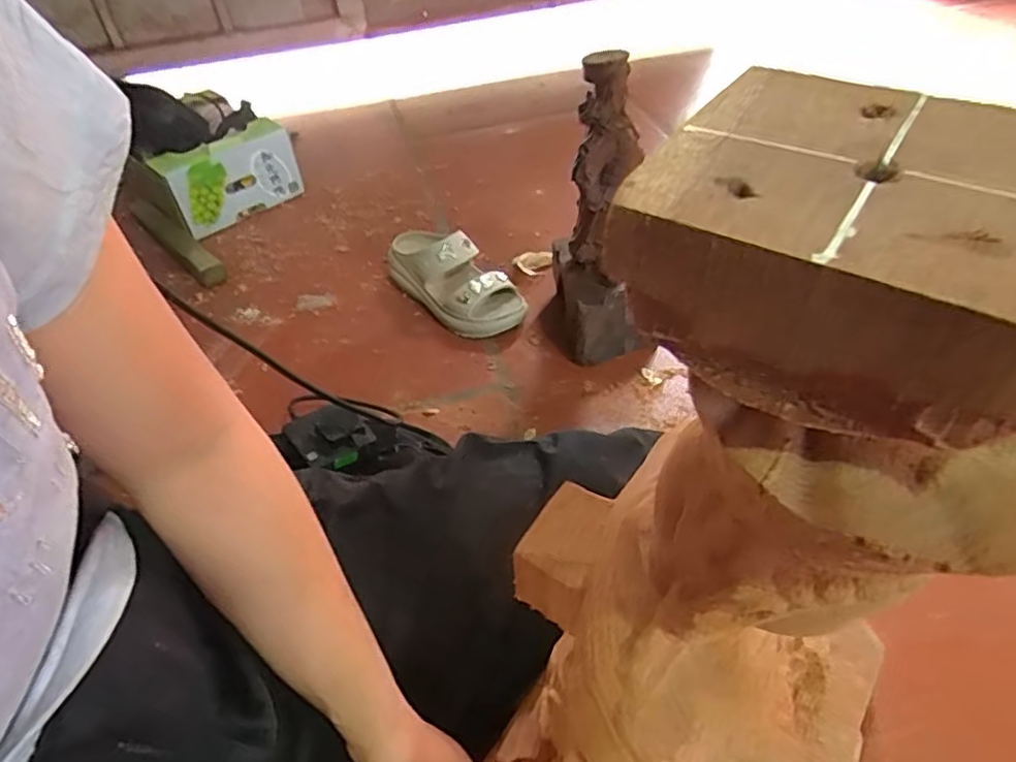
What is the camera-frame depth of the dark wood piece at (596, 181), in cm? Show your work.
Edge pixels: (602, 50), (594, 364)
Physical size across the line of sight ≈ 37.4 cm
Size in pixels = sqrt((602 - 594)^2 + (364 - 50)^2) = 314 px
Focal length ≈ 640 px
Depth = focal length * physical size / size in pixels = 640 * 37.4 / 314 = 76.2 cm
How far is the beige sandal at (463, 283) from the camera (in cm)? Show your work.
Edge pixels: (404, 232), (504, 332)
Physical size across the line of sight ≈ 20.3 cm
Size in pixels = sqrt((504 - 404)^2 + (332 - 232)^2) = 141 px
Depth = focal length * physical size / size in pixels = 640 * 20.3 / 141 = 92.1 cm
